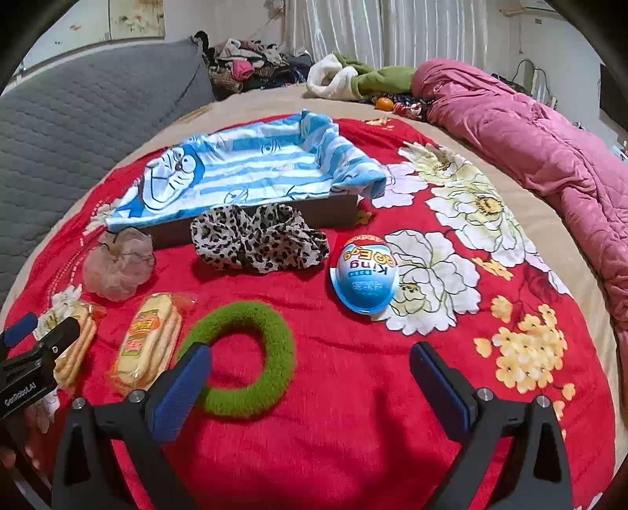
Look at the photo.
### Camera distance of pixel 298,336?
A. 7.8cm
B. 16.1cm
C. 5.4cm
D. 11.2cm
B

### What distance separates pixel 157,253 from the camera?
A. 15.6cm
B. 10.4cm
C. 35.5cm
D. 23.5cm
D

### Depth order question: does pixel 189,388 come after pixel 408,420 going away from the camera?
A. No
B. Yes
A

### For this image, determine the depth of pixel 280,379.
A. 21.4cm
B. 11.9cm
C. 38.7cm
B

